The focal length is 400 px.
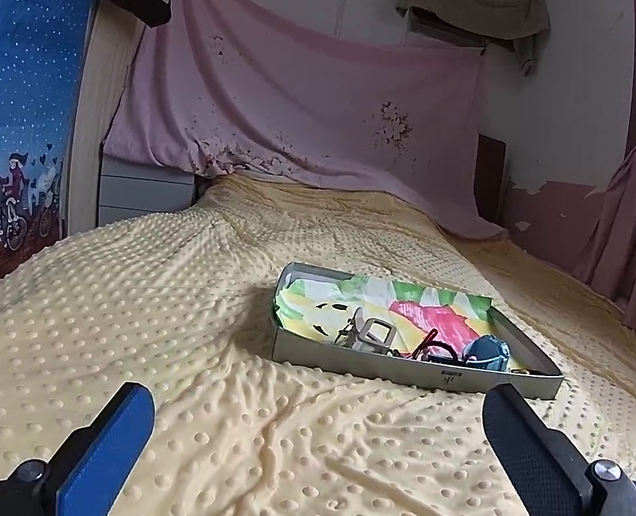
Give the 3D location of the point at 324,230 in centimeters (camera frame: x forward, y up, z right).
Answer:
(101.3, 7.0, 1.6)

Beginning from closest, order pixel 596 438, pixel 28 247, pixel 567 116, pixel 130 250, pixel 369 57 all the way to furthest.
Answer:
pixel 596 438 < pixel 130 250 < pixel 28 247 < pixel 567 116 < pixel 369 57

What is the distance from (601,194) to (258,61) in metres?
1.601

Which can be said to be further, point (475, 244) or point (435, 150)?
point (435, 150)

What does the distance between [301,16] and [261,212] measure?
4.135ft

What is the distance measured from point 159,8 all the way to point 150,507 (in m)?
1.556

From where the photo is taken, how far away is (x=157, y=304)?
1.381ft

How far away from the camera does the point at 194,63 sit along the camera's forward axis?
158.3 cm

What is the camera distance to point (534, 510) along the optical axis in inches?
2.59

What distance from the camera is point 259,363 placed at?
361mm

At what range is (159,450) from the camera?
22.4 cm

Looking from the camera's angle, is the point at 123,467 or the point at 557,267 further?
the point at 557,267

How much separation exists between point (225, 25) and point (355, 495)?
197.6cm

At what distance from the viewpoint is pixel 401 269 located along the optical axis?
827 mm

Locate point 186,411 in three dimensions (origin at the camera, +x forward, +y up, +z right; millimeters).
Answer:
(267, -113, -98)

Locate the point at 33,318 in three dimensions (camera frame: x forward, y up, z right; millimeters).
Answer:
(311, -56, -278)

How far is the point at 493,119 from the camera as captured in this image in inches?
74.74

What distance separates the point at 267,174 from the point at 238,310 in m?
1.124

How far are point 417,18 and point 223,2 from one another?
3.255 feet

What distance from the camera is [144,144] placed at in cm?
141.1

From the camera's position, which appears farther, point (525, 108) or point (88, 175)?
point (525, 108)

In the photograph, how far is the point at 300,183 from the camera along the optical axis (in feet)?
5.019

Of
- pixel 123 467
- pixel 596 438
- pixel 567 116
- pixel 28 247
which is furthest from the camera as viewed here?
pixel 567 116
